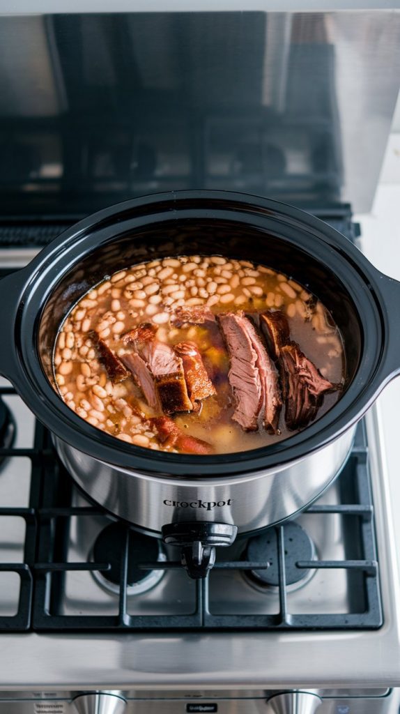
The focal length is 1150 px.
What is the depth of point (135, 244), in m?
1.201
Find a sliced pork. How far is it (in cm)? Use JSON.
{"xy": [250, 374], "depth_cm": 114.9}
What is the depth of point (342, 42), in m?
1.244
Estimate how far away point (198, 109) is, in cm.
132.1
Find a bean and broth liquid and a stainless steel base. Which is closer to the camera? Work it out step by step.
Bean and broth liquid: pixel (158, 311), depth ≈ 122.1 cm
Stainless steel base: pixel (208, 494), depth ≈ 102.8 cm
Compare the depths: 102.8 < 122.1
Closer: stainless steel base
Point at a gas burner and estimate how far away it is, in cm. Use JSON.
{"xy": [136, 556], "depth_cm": 116.7}
